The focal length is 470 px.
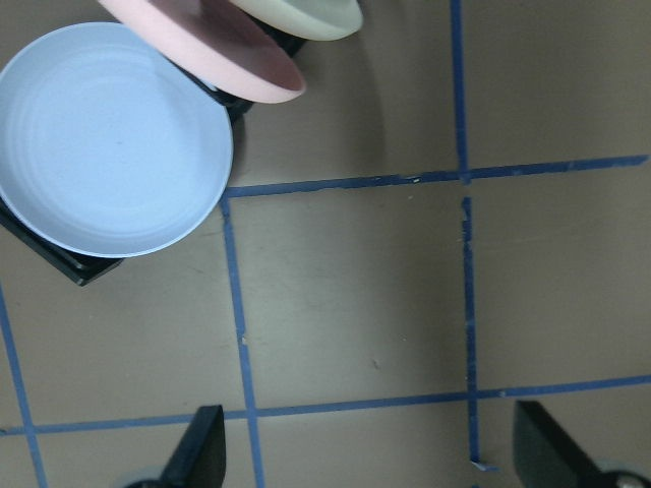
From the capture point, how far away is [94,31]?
15.73 inches

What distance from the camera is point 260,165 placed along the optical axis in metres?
0.463

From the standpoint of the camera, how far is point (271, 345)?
0.499 m

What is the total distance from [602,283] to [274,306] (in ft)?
1.135

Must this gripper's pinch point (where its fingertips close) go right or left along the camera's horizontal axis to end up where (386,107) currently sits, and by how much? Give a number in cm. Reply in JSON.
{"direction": "right", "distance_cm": 4.3}

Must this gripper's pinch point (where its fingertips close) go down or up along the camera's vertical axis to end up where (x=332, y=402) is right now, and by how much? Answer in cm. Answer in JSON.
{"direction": "down", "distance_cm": 11.3}

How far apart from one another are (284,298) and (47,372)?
26.4 centimetres

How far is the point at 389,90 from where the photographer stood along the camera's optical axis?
45.2cm

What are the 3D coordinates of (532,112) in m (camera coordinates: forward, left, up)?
(0.460, -0.199, 0.130)

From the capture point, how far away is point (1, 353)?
1.613 ft

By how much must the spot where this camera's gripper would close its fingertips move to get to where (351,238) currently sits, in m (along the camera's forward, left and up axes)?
(0.319, -0.011, 0.065)

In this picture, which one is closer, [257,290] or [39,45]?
[39,45]

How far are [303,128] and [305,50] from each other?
0.071 meters

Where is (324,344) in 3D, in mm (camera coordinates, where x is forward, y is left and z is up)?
(501, 3, -104)

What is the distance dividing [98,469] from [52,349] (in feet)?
0.481

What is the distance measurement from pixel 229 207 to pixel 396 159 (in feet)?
0.565

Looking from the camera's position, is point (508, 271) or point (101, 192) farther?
point (508, 271)

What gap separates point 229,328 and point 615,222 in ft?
1.359

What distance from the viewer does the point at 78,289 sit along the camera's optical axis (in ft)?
1.579

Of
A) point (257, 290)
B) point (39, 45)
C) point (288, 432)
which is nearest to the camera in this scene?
point (39, 45)

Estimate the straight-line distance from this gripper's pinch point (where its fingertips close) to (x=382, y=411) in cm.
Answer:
38.2

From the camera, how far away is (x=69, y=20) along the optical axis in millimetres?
432

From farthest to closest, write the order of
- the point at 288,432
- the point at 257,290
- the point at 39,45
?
1. the point at 288,432
2. the point at 257,290
3. the point at 39,45

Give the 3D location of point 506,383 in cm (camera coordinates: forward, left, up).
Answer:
(51.5, -19.4, -15.1)

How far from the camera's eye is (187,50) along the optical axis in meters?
0.269

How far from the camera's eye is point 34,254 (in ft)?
1.553

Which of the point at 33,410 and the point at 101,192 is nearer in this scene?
the point at 101,192
